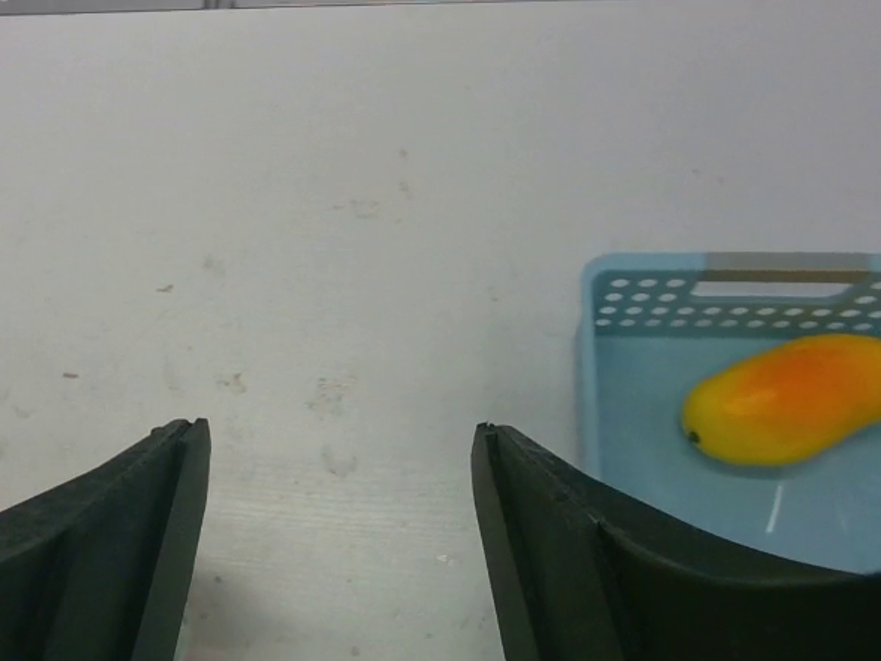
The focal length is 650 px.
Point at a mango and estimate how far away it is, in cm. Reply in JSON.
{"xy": [805, 398], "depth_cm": 33.5}
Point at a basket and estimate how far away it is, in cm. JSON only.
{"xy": [767, 268], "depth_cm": 33.4}
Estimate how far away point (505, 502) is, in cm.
11.8
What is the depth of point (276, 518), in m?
0.408
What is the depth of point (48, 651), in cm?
7.0
